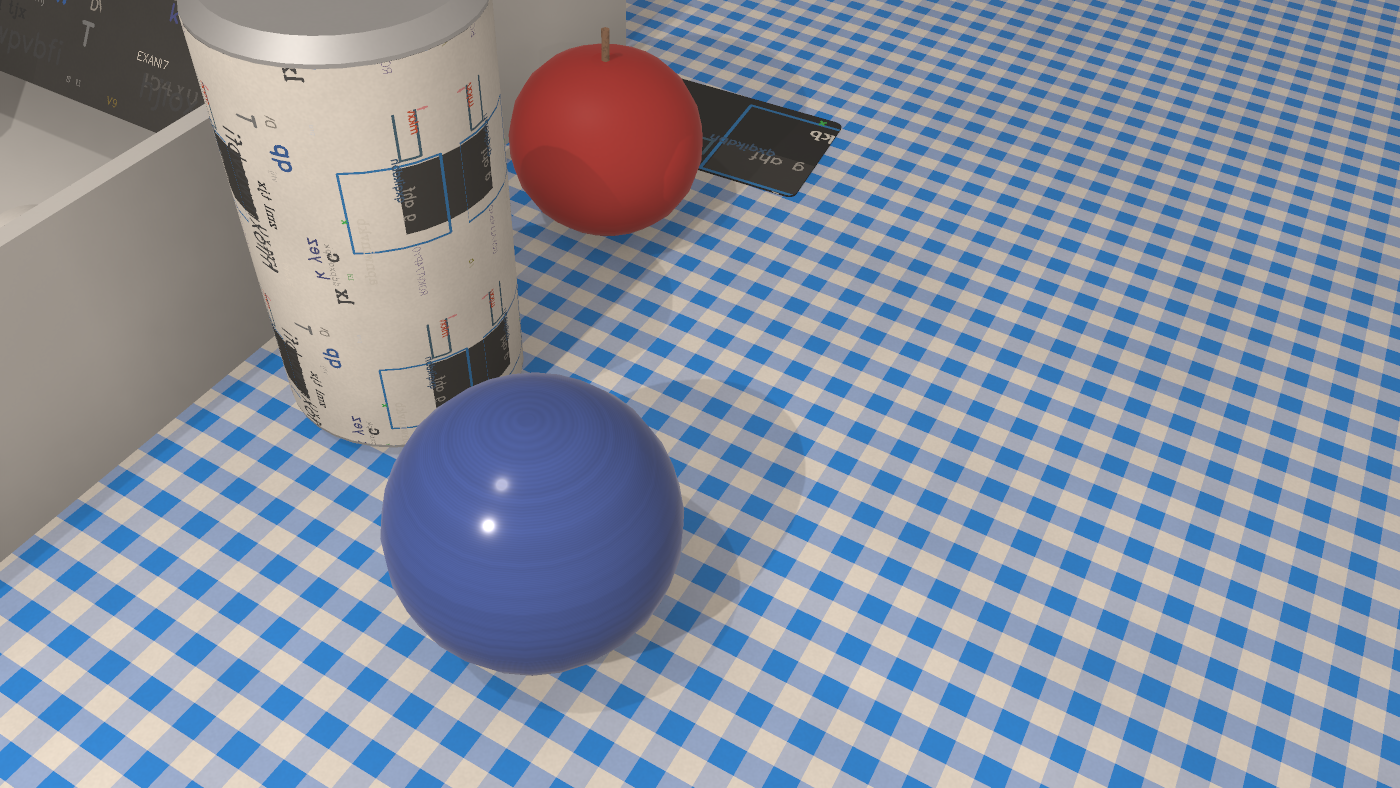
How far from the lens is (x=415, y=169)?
0.806 ft

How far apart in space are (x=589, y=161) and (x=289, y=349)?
105 millimetres

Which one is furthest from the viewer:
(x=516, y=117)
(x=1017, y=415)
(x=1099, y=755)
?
(x=516, y=117)

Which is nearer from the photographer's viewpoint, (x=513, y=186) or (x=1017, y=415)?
(x=1017, y=415)

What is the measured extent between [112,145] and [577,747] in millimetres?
286

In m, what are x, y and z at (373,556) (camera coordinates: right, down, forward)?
(-0.082, 0.041, 0.283)

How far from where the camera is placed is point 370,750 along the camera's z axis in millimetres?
247

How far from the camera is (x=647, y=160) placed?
34.2cm

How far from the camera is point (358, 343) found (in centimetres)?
27.6

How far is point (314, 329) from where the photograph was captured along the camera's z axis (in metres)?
0.275

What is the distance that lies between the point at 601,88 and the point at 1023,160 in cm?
17.4

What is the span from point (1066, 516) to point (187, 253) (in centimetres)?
24.4

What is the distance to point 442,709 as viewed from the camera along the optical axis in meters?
0.255

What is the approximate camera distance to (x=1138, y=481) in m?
0.313

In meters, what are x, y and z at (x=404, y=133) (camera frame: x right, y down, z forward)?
(-0.063, -0.055, 0.239)

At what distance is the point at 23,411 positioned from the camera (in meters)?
0.266

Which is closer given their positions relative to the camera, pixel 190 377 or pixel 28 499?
pixel 28 499

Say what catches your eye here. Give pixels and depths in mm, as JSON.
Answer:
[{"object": "can", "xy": [368, 196], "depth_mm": 245}]
